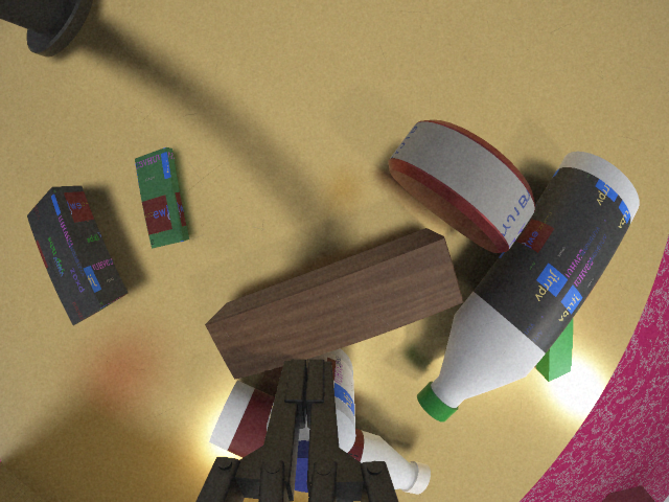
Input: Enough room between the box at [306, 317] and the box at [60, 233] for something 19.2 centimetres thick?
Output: no
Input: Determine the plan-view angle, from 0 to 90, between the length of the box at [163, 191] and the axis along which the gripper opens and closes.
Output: 80°
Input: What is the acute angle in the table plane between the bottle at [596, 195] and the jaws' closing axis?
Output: 53°
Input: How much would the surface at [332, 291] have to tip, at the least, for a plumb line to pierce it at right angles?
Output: 0°
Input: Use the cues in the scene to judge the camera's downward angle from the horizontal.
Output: 79°
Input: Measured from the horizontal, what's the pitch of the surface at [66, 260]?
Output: 0°
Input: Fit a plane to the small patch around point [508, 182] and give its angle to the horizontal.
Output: 6°
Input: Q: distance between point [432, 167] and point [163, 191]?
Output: 18.3 centimetres
